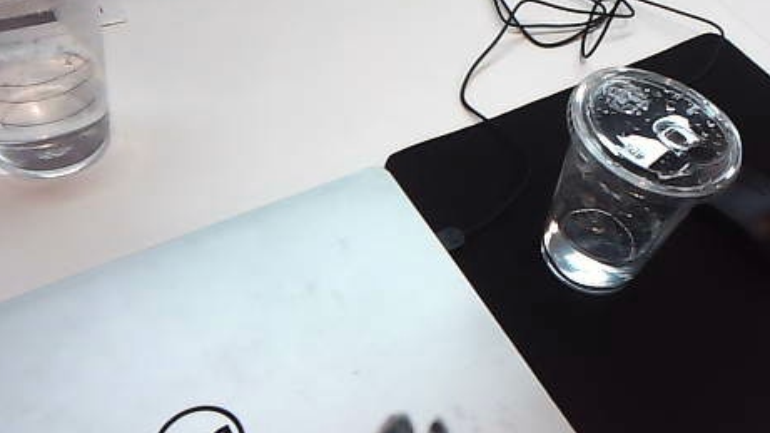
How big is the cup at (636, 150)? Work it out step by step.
Actual size ~ 13.1 cm
Edge pixels: (541, 244), (697, 92)
Size in pixels = sqrt((697 - 541)**2 + (244 - 92)**2) = 218 px
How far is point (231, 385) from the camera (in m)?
0.373
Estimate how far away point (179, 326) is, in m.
0.387
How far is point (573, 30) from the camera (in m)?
0.658
